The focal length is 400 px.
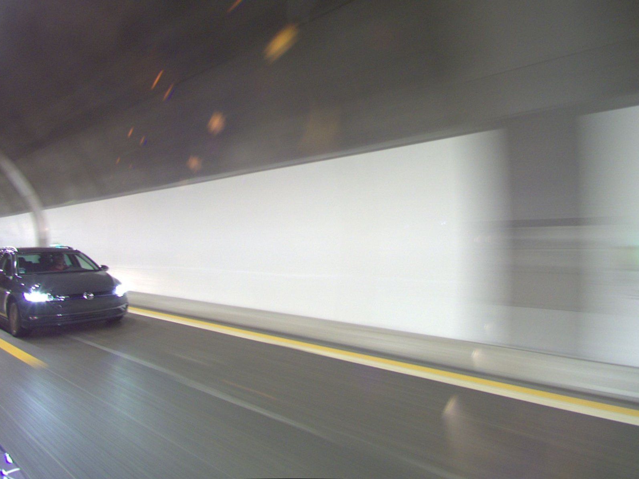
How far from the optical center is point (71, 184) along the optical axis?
47.1 feet

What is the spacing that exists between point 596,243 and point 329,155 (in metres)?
4.33

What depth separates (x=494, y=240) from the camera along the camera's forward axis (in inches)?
237

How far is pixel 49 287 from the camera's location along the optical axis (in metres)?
7.49

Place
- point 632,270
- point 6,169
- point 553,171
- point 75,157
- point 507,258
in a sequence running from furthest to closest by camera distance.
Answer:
point 6,169
point 75,157
point 507,258
point 553,171
point 632,270

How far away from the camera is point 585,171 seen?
5.29m

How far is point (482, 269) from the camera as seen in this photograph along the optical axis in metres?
6.09

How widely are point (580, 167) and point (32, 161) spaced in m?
17.6

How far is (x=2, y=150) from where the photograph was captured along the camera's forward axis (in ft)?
51.6

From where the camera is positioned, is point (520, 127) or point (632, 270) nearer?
point (632, 270)

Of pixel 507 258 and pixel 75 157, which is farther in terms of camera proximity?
pixel 75 157

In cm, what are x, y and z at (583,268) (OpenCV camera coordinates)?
(337, 37, 534)

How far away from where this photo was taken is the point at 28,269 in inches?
316

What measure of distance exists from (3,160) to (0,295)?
41.6 ft

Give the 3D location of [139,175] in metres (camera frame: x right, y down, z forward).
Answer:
(-5.31, -1.84, 11.45)

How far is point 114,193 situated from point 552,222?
1231 cm

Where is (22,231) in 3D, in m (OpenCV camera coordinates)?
(-15.08, -0.40, 19.36)

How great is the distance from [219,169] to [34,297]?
4.57 m

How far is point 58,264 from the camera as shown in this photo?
8.77 meters

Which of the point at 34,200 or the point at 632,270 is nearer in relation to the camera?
the point at 632,270

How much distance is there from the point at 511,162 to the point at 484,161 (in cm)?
35

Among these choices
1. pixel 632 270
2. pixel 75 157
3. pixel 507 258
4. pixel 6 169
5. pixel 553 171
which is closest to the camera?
pixel 632 270

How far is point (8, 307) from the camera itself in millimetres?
7222
